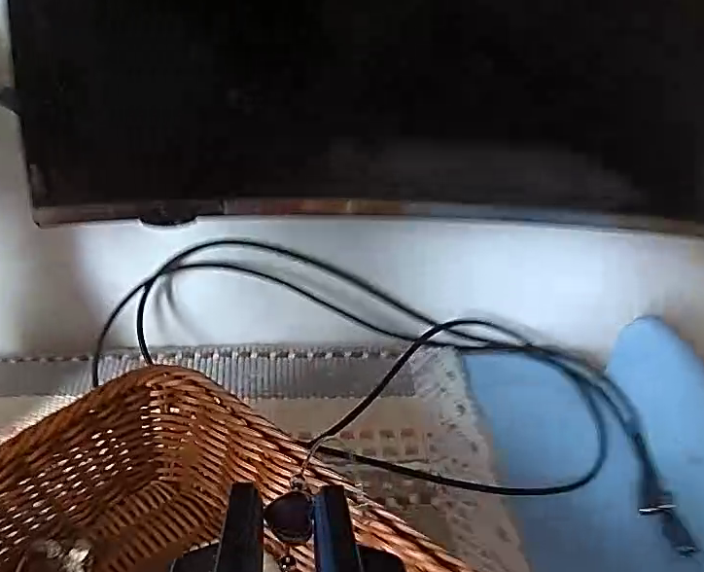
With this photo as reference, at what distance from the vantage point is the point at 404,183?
0.265m

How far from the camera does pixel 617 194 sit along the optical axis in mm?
280

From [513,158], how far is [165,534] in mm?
253

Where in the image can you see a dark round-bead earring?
(289,517)

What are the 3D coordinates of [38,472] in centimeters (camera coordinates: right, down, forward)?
(-15.6, 9.1, 25.8)

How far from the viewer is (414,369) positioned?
420 millimetres

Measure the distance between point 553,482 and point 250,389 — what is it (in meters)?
0.208

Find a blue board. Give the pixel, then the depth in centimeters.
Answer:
(689,509), 30.8 centimeters

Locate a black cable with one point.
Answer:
[398, 372]

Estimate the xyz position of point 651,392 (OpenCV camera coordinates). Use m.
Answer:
(0.206, 0.067, 0.365)

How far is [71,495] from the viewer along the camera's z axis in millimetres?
272

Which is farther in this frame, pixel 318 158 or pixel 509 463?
pixel 509 463

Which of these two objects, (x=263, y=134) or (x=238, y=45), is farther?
(x=263, y=134)

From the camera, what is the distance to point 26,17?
205 mm

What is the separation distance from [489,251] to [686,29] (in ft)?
0.711

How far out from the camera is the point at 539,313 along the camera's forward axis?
0.448 m

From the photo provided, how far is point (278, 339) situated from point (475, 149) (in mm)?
226

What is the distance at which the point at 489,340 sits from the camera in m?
0.453

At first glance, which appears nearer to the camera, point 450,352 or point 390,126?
point 390,126

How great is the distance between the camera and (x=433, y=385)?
0.410 m
